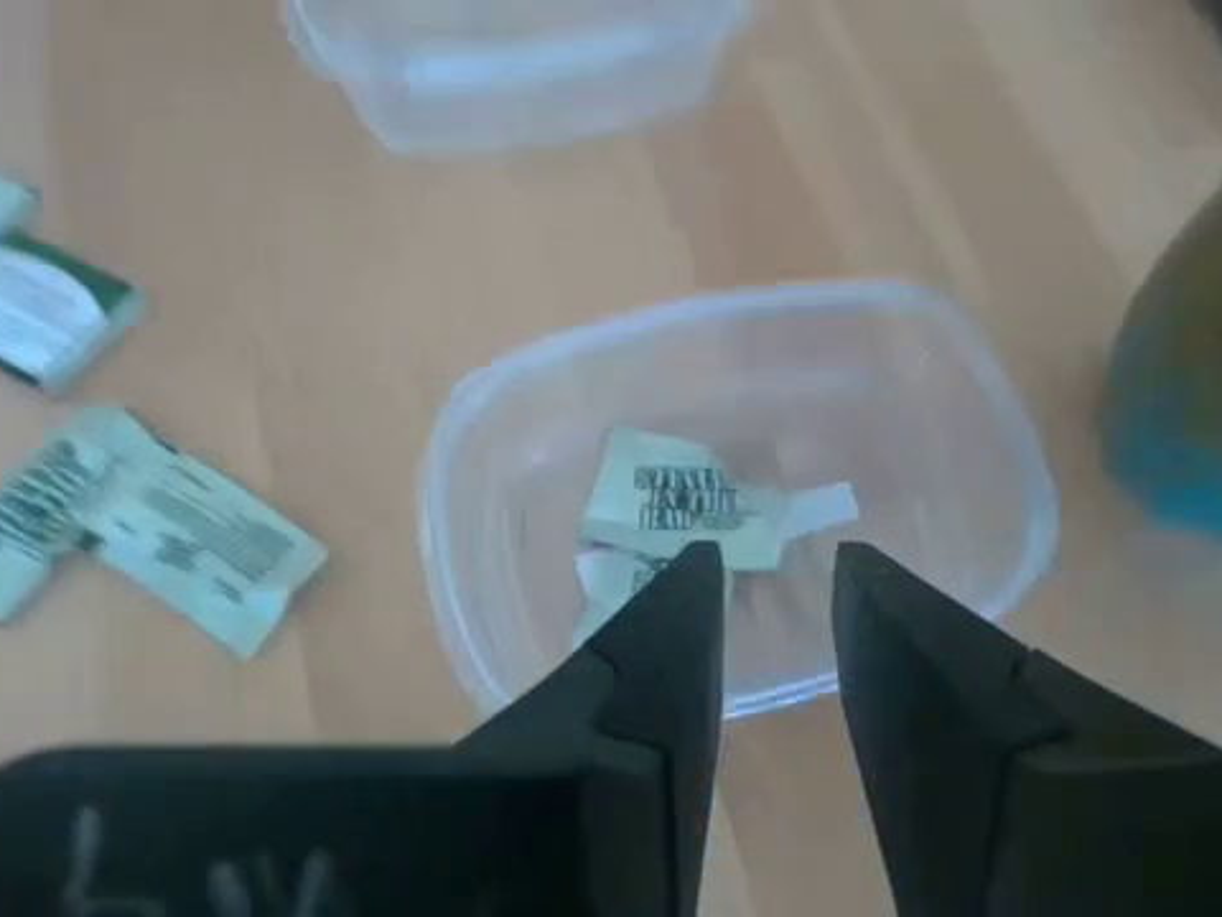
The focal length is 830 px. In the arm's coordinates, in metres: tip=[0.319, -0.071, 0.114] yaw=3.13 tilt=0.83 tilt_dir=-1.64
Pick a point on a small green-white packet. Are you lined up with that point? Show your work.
Small green-white packet: pixel (36, 309)
Spot straight below the gripper: (709, 735)
Gap right in the picture ≈ -0.203 m
Gap up in the picture ≈ 0.119 m
Picture right, in the arm's axes = (cos(yaw), sin(yaw)) = (cos(3.13), sin(3.13)) = (-1.000, 0.012)
Picture up, in the arm's axes = (-sin(yaw), cos(yaw)) = (-0.012, -1.000)
Move = gap right * picture right + gap up * picture up = -0.203 * (-1.000, 0.012) + 0.119 * (-0.012, -1.000) = (0.202, -0.121) m
New position = tip + move = (0.319, -0.071) + (0.202, -0.121) = (0.521, -0.192) m
Length of the move = sqrt(0.202^2 + (-0.121)^2) = 0.235 m
Lined up (within 0.02 m)? 0.235 >= 0.02, so no
